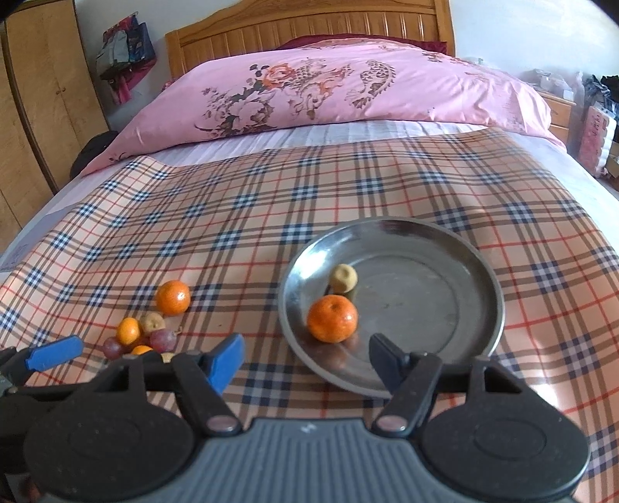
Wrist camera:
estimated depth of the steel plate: 279 mm
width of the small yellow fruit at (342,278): 29 mm
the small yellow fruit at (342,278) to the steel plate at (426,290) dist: 88 mm
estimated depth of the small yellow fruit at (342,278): 281 mm
